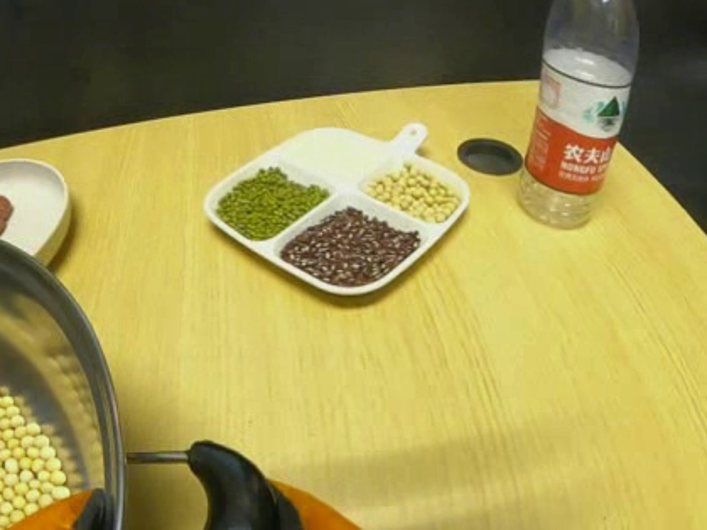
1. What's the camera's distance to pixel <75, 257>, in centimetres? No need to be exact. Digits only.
37
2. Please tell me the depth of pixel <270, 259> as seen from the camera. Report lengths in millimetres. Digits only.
343
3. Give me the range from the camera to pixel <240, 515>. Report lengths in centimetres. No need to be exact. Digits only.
11
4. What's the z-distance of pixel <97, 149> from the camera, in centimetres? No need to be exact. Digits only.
49
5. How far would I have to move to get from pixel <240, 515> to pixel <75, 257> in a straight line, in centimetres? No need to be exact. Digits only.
33
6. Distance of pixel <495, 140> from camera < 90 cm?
Yes.
